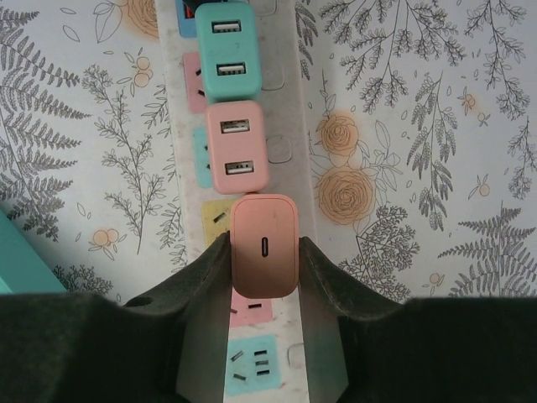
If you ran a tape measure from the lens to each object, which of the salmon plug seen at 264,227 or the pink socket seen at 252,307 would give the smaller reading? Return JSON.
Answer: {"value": "the salmon plug"}
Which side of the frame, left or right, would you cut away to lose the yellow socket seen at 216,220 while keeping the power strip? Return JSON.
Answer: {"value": "left"}
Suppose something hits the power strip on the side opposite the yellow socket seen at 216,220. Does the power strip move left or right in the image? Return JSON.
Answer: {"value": "left"}
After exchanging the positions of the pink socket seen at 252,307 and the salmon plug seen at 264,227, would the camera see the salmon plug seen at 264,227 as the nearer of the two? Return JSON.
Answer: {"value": "no"}
